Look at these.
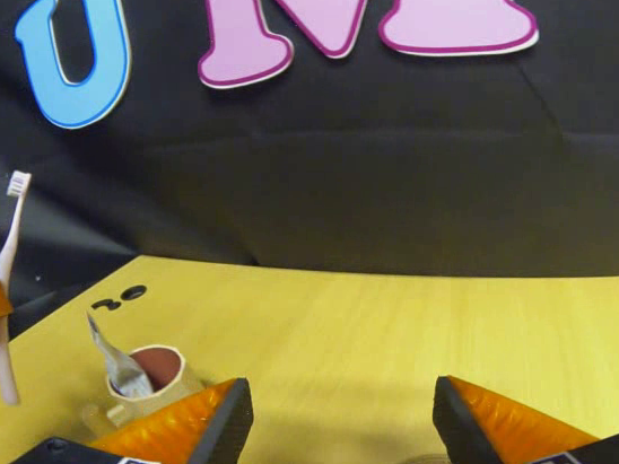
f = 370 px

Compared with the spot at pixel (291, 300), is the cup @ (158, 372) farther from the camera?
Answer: nope
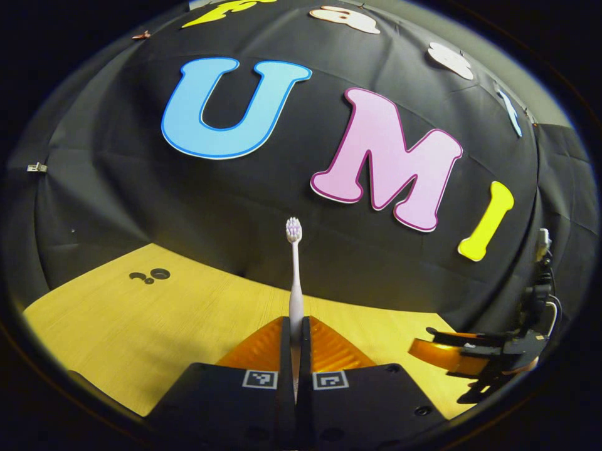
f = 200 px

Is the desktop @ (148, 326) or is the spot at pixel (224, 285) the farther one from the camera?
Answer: the spot at pixel (224, 285)
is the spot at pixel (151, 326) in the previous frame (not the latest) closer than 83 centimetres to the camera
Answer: yep
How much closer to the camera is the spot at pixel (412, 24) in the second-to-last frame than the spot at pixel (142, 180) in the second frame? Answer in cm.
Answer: 11 centimetres
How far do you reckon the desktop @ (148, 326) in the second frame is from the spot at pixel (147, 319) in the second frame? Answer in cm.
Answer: about 2 centimetres
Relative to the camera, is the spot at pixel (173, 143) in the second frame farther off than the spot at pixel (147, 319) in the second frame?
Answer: yep
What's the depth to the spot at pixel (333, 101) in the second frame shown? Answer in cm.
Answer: about 35 centimetres
